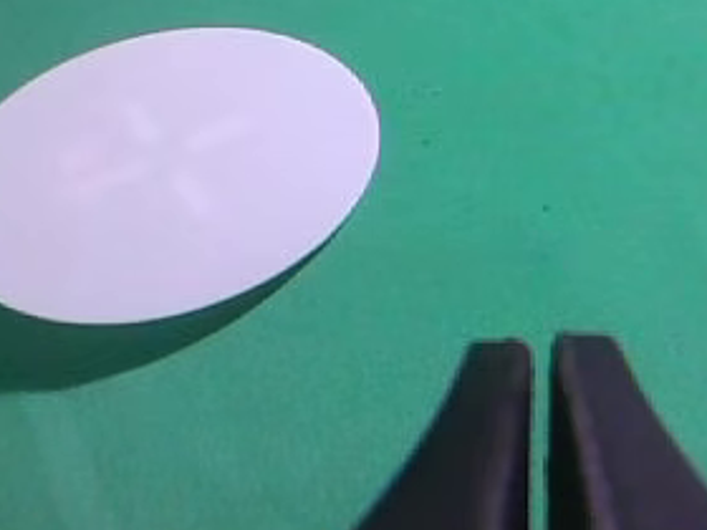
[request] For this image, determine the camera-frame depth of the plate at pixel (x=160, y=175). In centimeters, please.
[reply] 35.0
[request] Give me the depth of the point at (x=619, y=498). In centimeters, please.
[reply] 8.8
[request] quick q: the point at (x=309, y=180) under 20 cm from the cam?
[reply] nope
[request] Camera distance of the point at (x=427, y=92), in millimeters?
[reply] 355
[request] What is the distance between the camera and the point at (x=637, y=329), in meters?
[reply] 0.276
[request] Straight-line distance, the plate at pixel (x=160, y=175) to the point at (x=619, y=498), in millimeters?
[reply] 275
